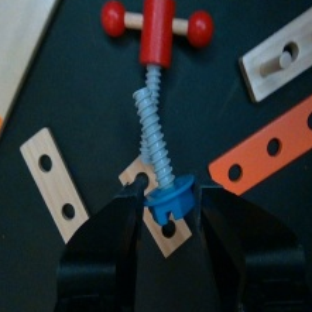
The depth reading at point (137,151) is 169 millimetres.
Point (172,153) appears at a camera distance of 168 millimetres.
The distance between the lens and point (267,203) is 170 millimetres.
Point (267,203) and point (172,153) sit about 79 millimetres from each other.
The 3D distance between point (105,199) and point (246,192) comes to 109 millimetres.
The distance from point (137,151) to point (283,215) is 119 millimetres.
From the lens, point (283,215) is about 171 millimetres away.
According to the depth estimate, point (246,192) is 169 millimetres from the camera.
